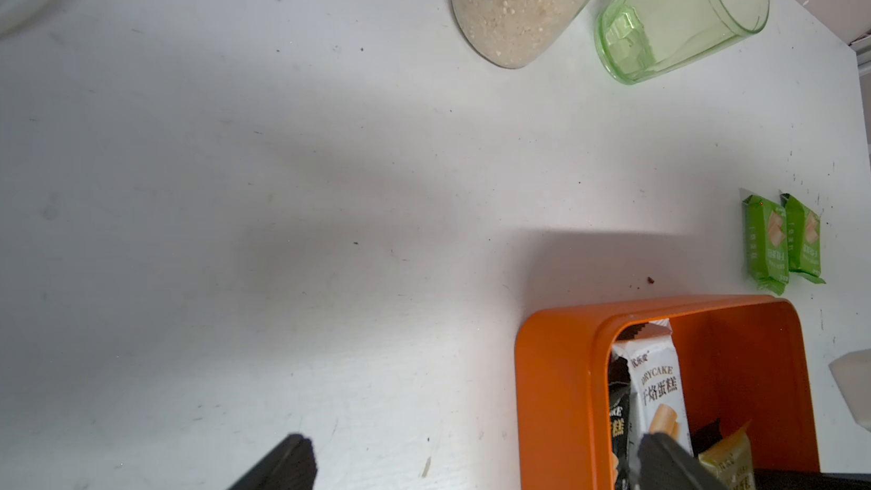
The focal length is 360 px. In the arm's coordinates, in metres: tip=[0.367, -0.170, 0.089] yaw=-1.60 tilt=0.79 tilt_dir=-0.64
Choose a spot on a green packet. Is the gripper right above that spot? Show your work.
Green packet: at (802, 219)
Going straight down, the gripper lands at: (395, 390)
Error right in the picture ≈ 0.400 m
Error up in the picture ≈ 0.112 m
Picture right, in the arm's axes = (cos(yaw), sin(yaw)) = (cos(-1.60), sin(-1.60)) = (-0.029, -1.000)
Picture up, in the arm's axes = (-sin(yaw), cos(yaw)) = (1.000, -0.029)
Move = error right · picture right + error up · picture up = 0.400 · (-0.029, -1.000) + 0.112 · (1.000, -0.029) = (0.100, -0.403) m
New position = tip + move = (0.367, -0.170) + (0.100, -0.403) = (0.467, -0.573) m
Distance to move = √(0.100² + (-0.403)²) = 0.415 m
Lined up (within 0.02 m)? 0.415 ≥ 0.02, so no
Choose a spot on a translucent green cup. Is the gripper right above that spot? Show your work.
Translucent green cup: at (690, 3)
Going straight down, the gripper lands at: (395, 390)
Error right in the picture ≈ 0.135 m
Error up in the picture ≈ 0.186 m
Picture right, in the arm's axes = (cos(yaw), sin(yaw)) = (cos(-1.60), sin(-1.60)) = (-0.029, -1.000)
Picture up, in the arm's axes = (-sin(yaw), cos(yaw)) = (1.000, -0.029)
Move = error right · picture right + error up · picture up = 0.135 · (-0.029, -1.000) + 0.186 · (1.000, -0.029) = (0.182, -0.140) m
New position = tip + move = (0.367, -0.170) + (0.182, -0.140) = (0.549, -0.310) m
Distance to move = √(0.182² + (-0.140)²) = 0.230 m
Lined up (within 0.02 m)? 0.230 ≥ 0.02, so no
